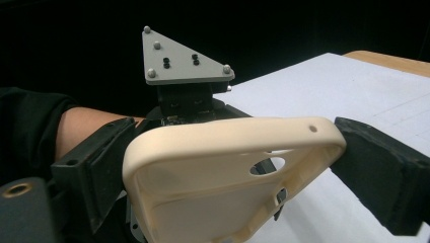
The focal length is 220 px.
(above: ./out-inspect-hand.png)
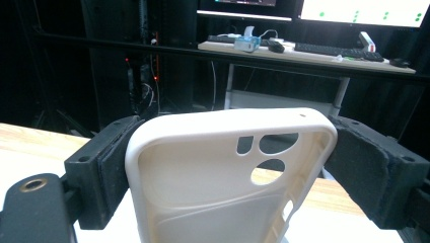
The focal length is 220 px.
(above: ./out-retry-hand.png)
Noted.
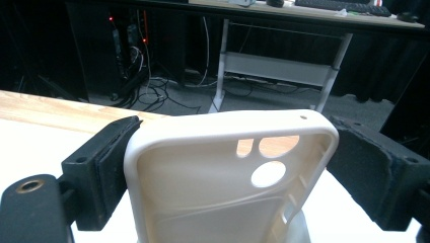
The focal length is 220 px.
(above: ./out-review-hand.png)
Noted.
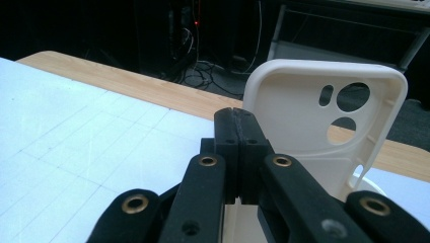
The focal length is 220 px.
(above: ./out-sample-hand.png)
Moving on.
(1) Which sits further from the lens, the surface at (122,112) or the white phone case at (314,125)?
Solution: the surface at (122,112)
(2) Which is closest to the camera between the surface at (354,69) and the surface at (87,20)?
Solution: the surface at (354,69)
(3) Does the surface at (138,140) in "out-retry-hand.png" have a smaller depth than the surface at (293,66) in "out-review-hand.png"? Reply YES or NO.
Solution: YES
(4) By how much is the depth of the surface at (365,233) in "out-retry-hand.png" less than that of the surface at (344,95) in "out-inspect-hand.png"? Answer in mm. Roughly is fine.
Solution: 101 millimetres
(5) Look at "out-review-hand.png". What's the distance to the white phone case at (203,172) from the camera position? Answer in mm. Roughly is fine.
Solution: about 86 millimetres
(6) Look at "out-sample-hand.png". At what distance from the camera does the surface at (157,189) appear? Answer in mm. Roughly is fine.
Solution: about 237 millimetres
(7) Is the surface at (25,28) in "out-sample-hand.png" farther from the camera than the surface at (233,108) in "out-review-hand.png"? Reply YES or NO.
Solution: NO
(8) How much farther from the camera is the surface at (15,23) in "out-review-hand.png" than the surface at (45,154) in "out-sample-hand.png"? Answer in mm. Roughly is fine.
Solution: 840 millimetres
